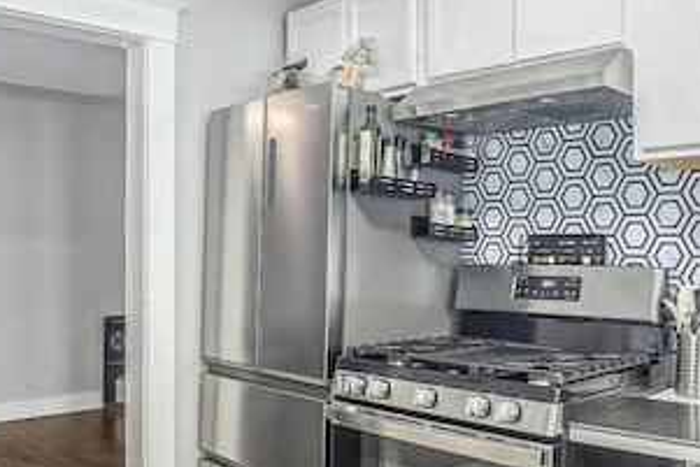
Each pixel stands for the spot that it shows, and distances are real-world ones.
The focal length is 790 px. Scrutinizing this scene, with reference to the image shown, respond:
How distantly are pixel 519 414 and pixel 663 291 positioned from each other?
2.71 ft

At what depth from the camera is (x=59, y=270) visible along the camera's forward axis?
634 centimetres

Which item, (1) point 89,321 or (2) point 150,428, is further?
(1) point 89,321

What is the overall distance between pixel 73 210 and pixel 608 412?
5265 millimetres

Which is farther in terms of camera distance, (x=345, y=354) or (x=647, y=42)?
(x=345, y=354)

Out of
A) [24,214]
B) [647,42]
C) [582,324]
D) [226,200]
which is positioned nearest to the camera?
[647,42]

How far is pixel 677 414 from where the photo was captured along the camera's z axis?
198cm

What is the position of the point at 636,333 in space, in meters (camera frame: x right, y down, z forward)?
(0.93, 0.33, 2.48)

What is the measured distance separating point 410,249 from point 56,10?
1.50 m

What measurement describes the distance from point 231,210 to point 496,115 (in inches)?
42.5

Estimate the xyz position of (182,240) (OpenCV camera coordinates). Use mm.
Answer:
(-654, 31, 3192)

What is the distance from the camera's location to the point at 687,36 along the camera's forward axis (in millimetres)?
2128

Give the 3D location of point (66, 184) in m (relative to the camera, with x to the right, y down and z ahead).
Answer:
(-2.19, -0.37, 6.37)

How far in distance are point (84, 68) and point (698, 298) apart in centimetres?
464

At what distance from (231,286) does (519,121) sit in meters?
1.25

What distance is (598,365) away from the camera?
2229 millimetres

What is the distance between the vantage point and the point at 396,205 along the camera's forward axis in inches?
112

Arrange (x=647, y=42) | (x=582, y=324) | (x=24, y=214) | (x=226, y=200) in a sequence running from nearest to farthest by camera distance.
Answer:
(x=647, y=42)
(x=582, y=324)
(x=226, y=200)
(x=24, y=214)

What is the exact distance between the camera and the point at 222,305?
122 inches

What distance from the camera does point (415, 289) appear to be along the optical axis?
2.88 m

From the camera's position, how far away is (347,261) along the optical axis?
267cm

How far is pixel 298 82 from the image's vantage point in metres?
3.12

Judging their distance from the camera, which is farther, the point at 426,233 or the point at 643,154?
the point at 426,233
